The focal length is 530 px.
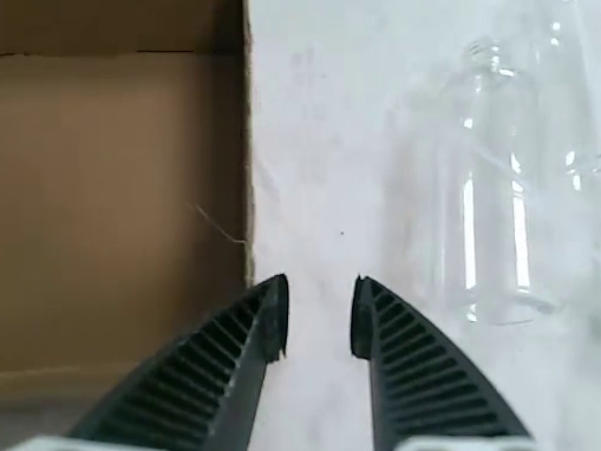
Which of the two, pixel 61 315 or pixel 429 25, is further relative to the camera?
pixel 429 25

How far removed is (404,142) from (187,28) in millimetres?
108

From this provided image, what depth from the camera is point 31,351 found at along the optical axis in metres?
0.20

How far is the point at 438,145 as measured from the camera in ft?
0.78

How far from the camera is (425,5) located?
272 mm

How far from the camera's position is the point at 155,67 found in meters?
0.25

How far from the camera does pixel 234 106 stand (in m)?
0.24

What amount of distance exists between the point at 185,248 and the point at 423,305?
0.10m

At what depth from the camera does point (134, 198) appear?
0.22 metres

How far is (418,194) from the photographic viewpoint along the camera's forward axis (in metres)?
0.23

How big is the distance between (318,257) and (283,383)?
5.0 centimetres

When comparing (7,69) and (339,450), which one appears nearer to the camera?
(339,450)

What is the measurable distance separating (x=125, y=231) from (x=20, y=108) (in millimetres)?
77

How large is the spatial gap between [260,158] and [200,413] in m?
0.15

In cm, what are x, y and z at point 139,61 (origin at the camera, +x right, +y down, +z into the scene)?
(-7.4, -7.5, 24.7)

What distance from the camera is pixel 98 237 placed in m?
0.21

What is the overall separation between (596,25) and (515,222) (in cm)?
12.9

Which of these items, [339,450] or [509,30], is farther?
[509,30]

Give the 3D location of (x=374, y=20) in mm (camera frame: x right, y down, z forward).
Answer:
(37, -103, 266)

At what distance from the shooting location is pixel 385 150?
0.770ft

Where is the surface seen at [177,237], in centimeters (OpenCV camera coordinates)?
(-4.9, 0.5, 21.5)
